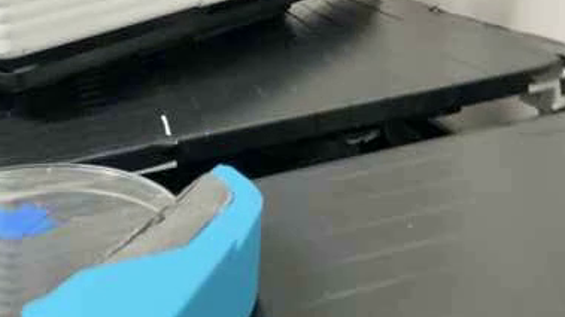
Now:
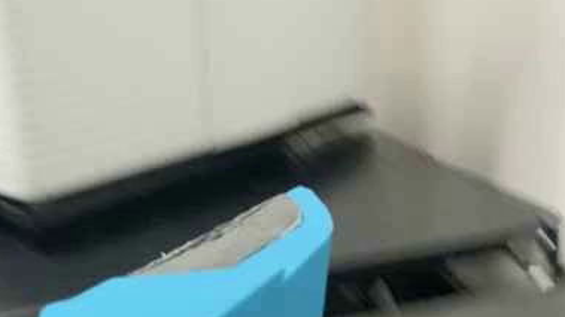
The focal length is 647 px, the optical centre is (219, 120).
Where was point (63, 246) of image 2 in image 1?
[54, 111]
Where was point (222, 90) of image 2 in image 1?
out of view
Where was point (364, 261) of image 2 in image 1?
[367, 107]
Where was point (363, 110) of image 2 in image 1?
out of view
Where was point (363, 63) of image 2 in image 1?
out of view
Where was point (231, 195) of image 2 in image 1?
[228, 56]
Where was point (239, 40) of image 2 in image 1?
out of view
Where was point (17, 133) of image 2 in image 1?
out of view
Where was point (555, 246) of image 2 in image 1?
out of view
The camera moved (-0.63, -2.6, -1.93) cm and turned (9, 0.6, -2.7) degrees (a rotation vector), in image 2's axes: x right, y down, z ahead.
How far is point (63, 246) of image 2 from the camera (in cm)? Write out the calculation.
In image 1: (54, 111)
Lens distortion: small
Without the rotation = (54, 111) rotated by (-9, -0.6, 2.7) degrees = (43, 205)
Disparity in y = 205 - 246 = -41 px
Pixels from centre = 205 - 120 = 85 px
Depth = (focal length × move down - pixels from centre × move ahead) / disparity = (647 × (-2.6) - 85 × (-1.93)) / (-41) = (-1682.2 - (-164.05)) / (-41) = -1518.15 / (-41) = 37.0 cm
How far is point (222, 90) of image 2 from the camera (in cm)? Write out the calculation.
In image 1: out of view, so can't triangulate
Depth ≈ 41.7 cm
